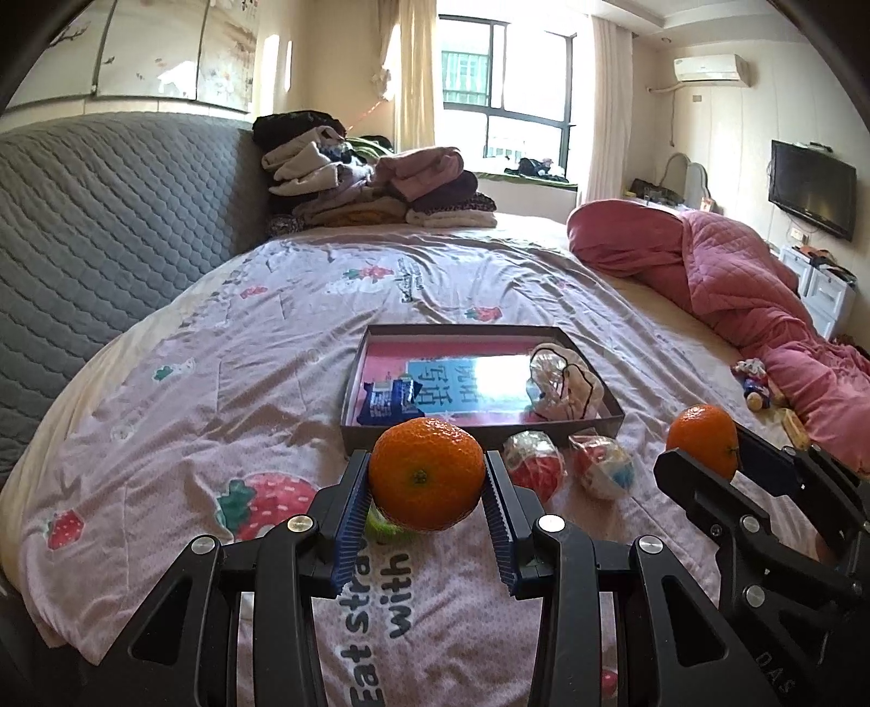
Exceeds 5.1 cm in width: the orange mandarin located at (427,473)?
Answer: no
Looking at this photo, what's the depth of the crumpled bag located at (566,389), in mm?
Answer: Approximately 363 mm.
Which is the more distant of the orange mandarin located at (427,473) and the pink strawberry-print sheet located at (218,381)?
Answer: Probably the pink strawberry-print sheet.
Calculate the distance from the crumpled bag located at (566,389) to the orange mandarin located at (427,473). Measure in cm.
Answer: About 30.8 cm, straight-line.
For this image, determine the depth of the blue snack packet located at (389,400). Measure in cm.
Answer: Looks like 34.5 cm.
